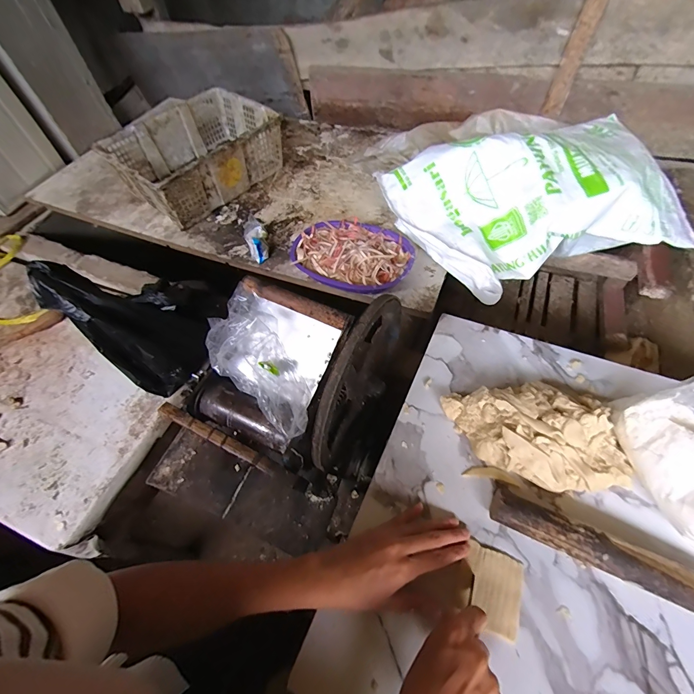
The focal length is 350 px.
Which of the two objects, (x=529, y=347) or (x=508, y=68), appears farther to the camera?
(x=508, y=68)

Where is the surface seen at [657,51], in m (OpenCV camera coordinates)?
(0.860, -0.817, 0.969)

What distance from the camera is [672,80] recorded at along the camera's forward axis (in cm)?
100.7

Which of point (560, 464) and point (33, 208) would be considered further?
point (33, 208)

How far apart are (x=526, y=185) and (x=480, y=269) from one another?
231mm

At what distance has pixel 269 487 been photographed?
25.75 inches

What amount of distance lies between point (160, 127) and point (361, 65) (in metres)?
0.709

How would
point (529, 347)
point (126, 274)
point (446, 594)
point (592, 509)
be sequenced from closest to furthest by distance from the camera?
point (446, 594), point (592, 509), point (529, 347), point (126, 274)

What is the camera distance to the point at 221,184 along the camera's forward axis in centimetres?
106.3

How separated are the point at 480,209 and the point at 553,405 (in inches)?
24.31

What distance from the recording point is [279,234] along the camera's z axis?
102.5cm

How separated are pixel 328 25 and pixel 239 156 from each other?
0.539 metres

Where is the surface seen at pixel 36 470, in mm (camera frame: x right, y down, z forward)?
(-627, 248, 707)

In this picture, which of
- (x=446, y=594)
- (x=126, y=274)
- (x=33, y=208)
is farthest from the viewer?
(x=33, y=208)

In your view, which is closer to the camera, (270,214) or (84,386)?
(84,386)

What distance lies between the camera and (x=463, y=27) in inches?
40.82

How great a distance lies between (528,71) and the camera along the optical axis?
1.080 m

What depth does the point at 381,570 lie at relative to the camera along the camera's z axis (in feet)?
1.113

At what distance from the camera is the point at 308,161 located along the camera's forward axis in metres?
1.224

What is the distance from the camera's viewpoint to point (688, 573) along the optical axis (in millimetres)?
334

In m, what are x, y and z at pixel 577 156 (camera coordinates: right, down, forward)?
(0.522, -0.431, 0.792)

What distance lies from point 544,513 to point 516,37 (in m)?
1.307

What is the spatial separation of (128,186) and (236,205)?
365 mm
